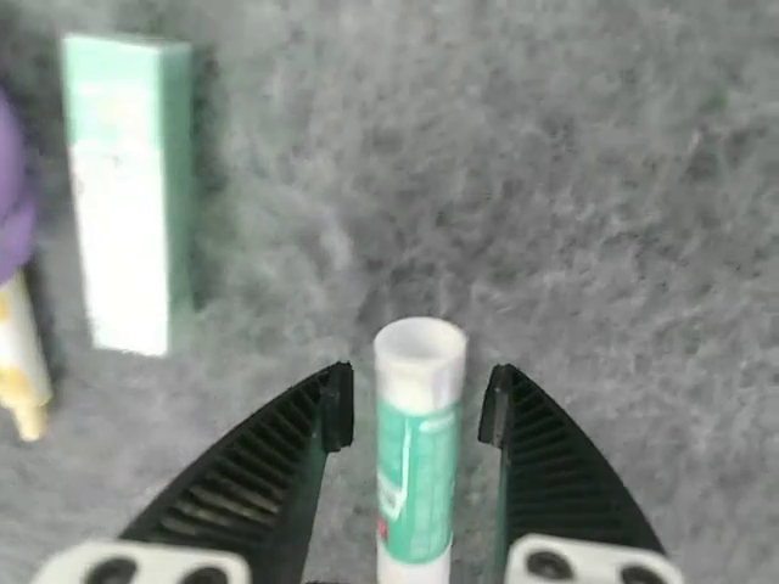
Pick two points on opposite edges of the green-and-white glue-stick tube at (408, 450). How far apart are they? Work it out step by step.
Actual span ~ 1.9 cm
Edges: (377, 450), (457, 450)
Span in the image = 457 - 377 = 80 px
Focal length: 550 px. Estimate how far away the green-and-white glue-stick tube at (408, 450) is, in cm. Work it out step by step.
Depth = focal length * actual span / span in the image = 550 * 1.9 / 80 = 13.1 cm
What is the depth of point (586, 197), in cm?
11.9
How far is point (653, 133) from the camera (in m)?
0.113
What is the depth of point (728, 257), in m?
0.124
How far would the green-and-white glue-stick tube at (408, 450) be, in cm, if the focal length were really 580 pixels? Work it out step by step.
Depth = focal length * actual span / span in the image = 580 * 1.9 / 80 = 13.8 cm
